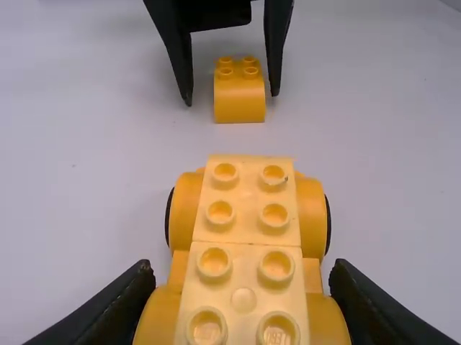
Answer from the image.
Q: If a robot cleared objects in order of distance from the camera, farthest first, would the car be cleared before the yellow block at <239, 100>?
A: no
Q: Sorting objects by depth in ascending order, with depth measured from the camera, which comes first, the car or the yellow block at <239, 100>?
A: the car
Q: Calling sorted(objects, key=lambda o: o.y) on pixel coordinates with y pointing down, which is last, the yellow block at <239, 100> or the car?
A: the car
